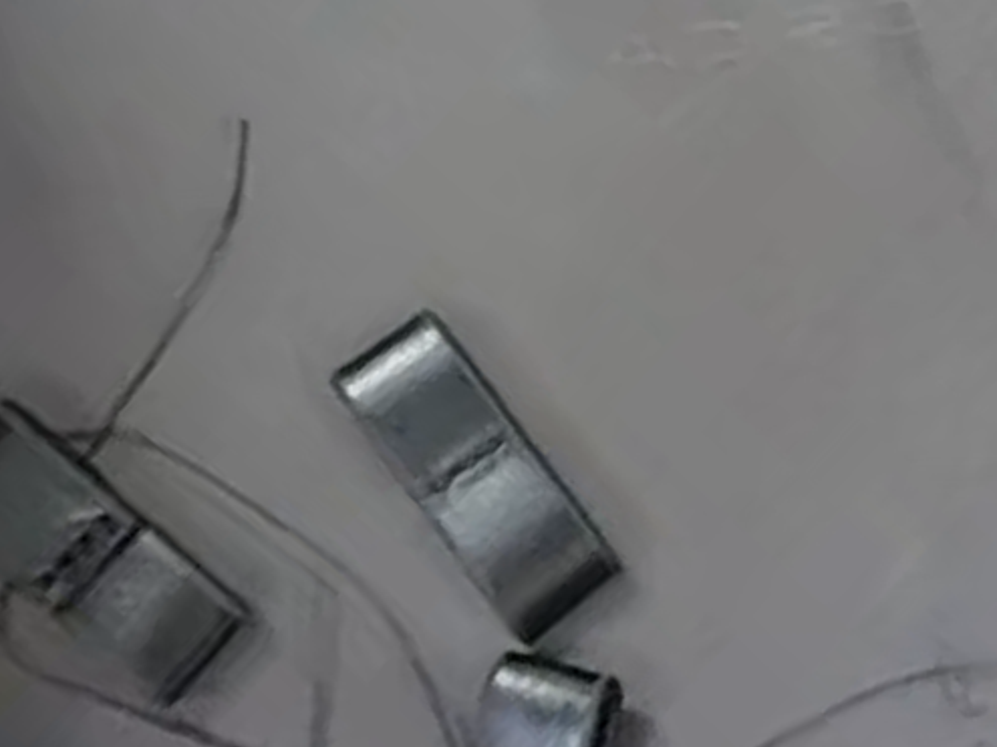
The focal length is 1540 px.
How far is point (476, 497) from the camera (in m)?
0.129
